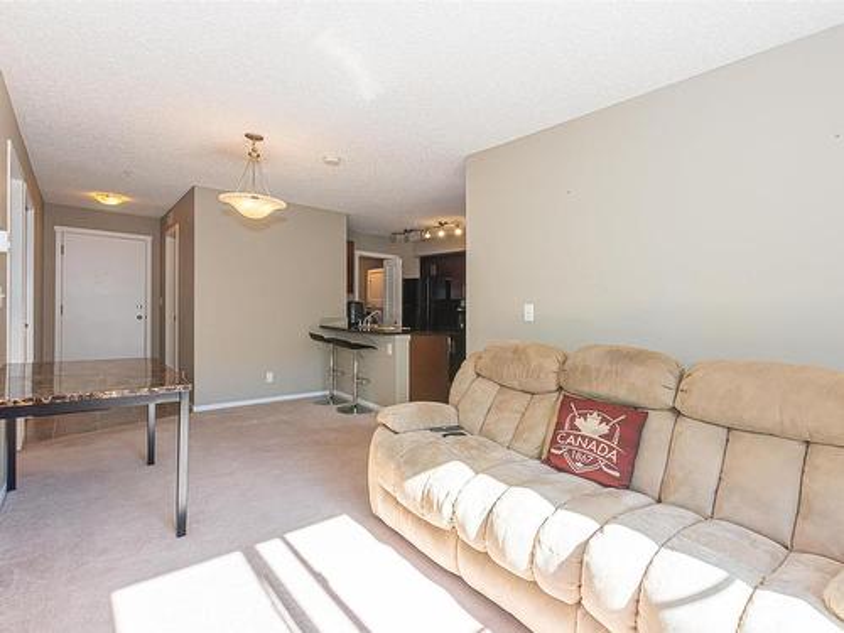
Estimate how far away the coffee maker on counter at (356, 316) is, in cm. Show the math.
Opposite edges: (356, 300), (356, 329)
True span ≈ 39.6 cm
Span in the image = 329 − 300 = 29 px
Focal length ≈ 440 px
Distance from the camera = focal length × true span ÷ span in the image = 440 × 39.6 ÷ 29 = 600.8 cm
